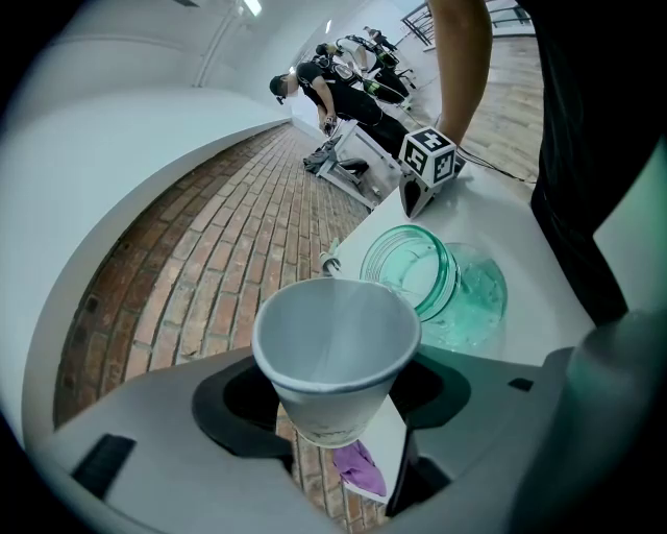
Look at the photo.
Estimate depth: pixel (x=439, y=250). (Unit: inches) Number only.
3.1
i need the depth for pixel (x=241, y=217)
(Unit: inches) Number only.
22.9
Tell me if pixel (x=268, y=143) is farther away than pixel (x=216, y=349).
yes
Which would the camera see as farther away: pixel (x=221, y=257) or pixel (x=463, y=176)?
pixel (x=221, y=257)
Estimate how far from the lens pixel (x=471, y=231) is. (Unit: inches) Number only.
9.8
